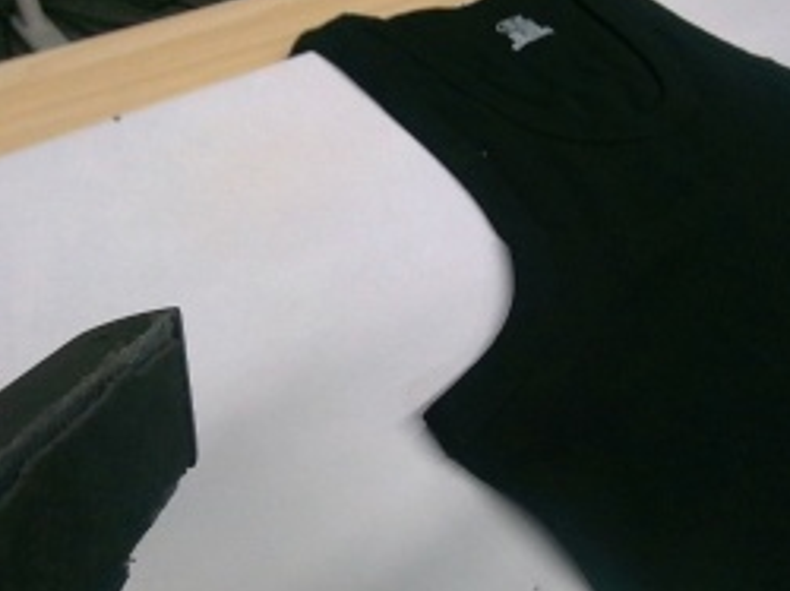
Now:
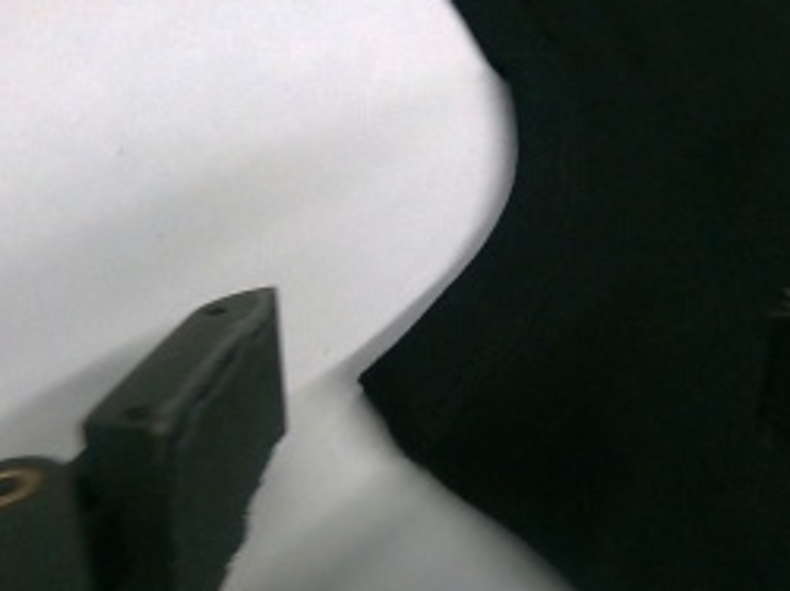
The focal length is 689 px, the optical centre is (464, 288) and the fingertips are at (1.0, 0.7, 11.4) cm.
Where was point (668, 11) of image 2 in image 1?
[617, 190]
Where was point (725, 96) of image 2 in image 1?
[655, 241]
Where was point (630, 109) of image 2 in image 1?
[588, 256]
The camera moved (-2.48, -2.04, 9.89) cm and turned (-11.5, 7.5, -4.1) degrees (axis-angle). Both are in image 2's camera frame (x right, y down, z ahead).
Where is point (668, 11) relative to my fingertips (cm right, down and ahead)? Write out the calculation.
Same point in image 1: (617, 190)
Lens distortion: small
Corrected for the turn = (617, 190) rotated by (11.5, -7.5, 4.1) degrees = (541, 55)
Disparity in x = 541 - 668 = -127 px
Pixels from centre = 541 - 464 = 77 px
Depth = (focal length · move right - pixels from centre · move ahead) / disparity = (689 · (-2.48) - 77 · 9.89) / (-127) = (-1708.72 - 761.53) / (-127) = -2470.25 / (-127) = 19.5 cm
Right of the camera = (x - centre x) · depth / focal length = (668 - 464) · 19.5 / 689 = 5.8 cm
Down from the camera = (y - centre y) · depth / focal length = (11 - 288) · 19.5 / 689 = -7.8 cm
From the fingertips = (right, down, depth) - fingertips = (5.8, -7.8, 19.5) - (1.0, 0.7, 11.4) = (4.8, -8.5, 8.1) cm
Would closing now pinch that exact spot? no
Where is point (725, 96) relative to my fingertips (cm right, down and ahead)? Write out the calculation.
Same point in image 1: (655, 241)
Lens distortion: small
Corrected for the turn = (655, 241) rotated by (11.5, -7.5, 4.1) degrees = (573, 112)
Disparity in x = 573 - 725 = -152 px
Pixels from centre = 573 - 464 = 109 px
Depth = (focal length · move right - pixels from centre · move ahead) / disparity = (689 · (-2.48) - 109 · 9.89) / (-152) = (-1708.72 - 1078.01) / (-152) = -2786.73 / (-152) = 18.3 cm
Right of the camera = (x - centre x) · depth / focal length = (725 - 464) · 18.3 / 689 = 6.9 cm
Down from the camera = (y - centre y) · depth / focal length = (96 - 288) · 18.3 / 689 = -5.1 cm
From the fingertips = (right, down, depth) - fingertips = (6.9, -5.1, 18.3) - (1.0, 0.7, 11.4) = (5.9, -5.8, 6.9) cm
Would closing now pinch that exact spot? no
